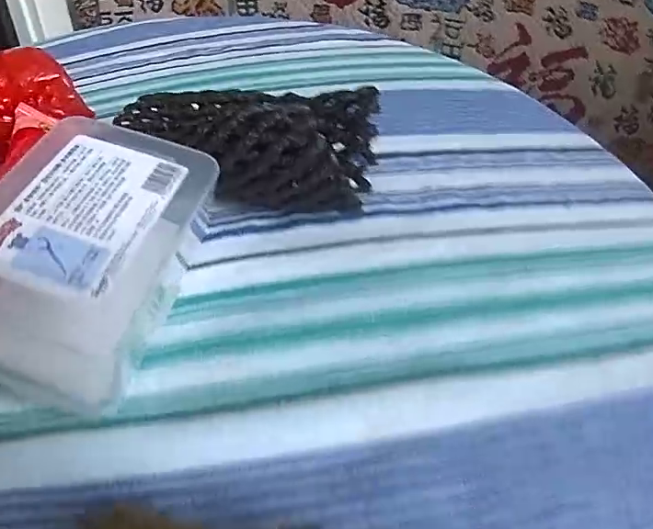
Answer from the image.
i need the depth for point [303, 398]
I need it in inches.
5.6 inches
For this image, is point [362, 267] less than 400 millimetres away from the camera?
yep
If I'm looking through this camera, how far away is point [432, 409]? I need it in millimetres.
140 millimetres
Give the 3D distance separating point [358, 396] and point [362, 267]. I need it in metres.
0.051 metres
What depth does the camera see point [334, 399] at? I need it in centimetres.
14.2 centimetres
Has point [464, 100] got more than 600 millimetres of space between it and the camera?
nope
